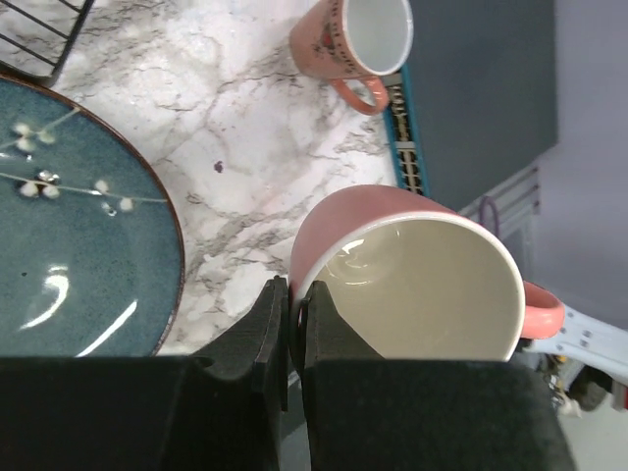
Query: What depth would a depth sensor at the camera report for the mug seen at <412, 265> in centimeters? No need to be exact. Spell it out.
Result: Nineteen centimetres
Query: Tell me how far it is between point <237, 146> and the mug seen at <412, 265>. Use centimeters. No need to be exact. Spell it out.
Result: Twenty centimetres
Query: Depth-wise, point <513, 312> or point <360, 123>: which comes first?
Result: Point <513, 312>
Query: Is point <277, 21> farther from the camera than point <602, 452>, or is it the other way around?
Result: Point <602, 452>
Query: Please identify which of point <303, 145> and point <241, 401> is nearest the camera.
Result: Point <241, 401>
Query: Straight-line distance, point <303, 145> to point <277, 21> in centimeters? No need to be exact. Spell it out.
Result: Eleven centimetres
